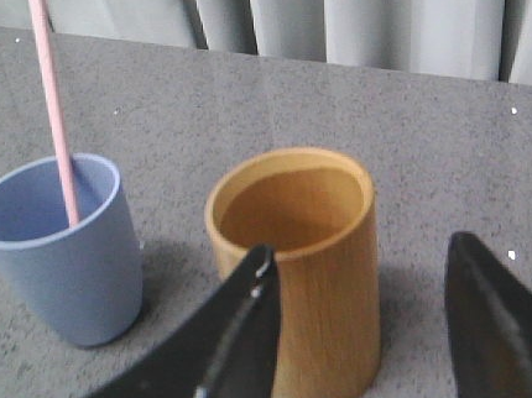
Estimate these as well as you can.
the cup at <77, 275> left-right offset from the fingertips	Left 15.4 cm.
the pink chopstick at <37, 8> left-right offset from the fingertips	Left 18.7 cm.
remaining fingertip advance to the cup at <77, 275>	17.9 cm.
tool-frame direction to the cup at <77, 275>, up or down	Down.
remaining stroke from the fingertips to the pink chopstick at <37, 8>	25.0 cm.
